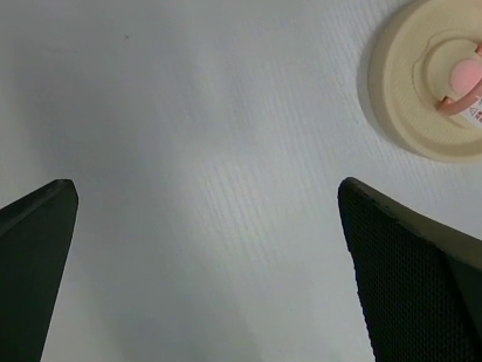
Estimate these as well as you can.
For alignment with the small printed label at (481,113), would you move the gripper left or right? Right, as far as I can tell.
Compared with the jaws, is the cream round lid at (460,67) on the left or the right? That's right.
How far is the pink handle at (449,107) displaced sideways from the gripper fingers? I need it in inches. About 6.1 in to the right, I think.
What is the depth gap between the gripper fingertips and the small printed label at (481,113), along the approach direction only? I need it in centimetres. Still 12.2 cm.
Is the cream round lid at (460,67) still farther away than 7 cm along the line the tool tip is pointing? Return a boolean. True
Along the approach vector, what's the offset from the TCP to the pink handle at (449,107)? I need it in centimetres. Looks like 11.7 cm.
